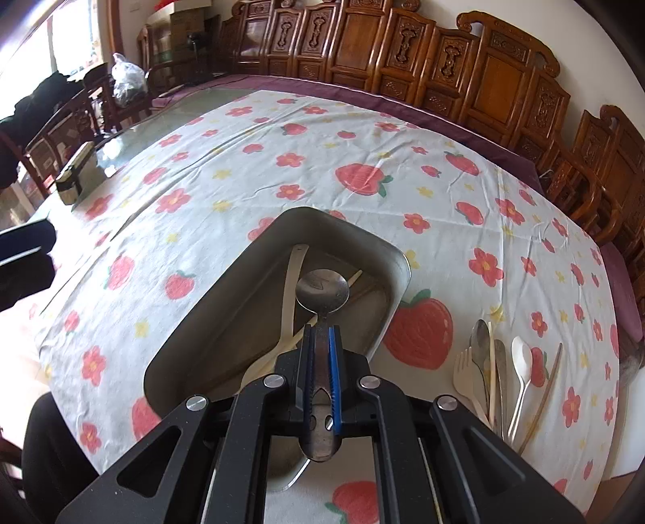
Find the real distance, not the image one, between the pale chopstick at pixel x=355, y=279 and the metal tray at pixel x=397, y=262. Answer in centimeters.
5.0
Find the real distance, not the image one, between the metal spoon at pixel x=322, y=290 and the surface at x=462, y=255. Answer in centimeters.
20.0
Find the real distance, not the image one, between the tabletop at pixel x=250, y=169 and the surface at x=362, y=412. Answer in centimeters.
35.1
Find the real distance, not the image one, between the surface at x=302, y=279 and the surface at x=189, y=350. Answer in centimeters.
10.5
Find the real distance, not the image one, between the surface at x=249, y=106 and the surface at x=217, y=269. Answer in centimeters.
49.4
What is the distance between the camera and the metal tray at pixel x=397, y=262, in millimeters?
200
